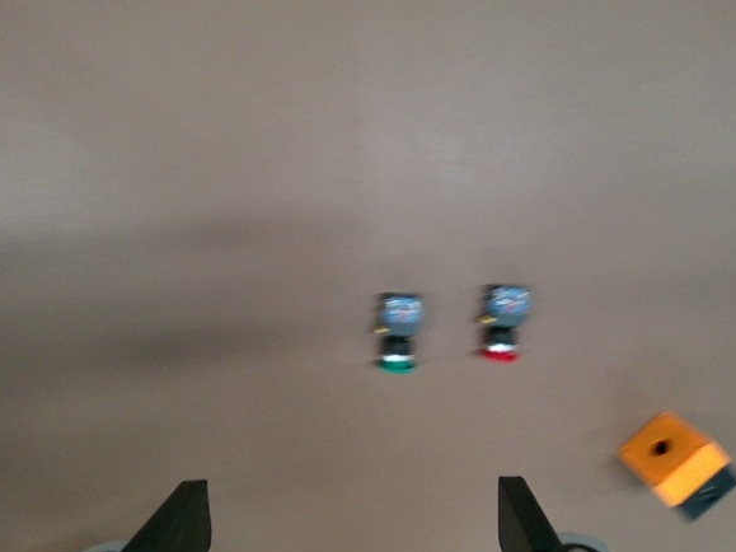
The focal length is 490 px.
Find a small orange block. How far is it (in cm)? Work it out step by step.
Pixel: (681, 463)
Opposite edges: (653, 490), (707, 436)
Apparent span = √((707 − 653)² + (490 − 436)²) = 76 px
Physical span ≈ 7.9 cm
Distance = focal length × physical span / apparent span = 490 × 7.9 / 76 = 50.9 cm
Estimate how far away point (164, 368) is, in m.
0.50
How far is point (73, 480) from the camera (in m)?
0.52
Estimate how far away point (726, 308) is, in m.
0.55
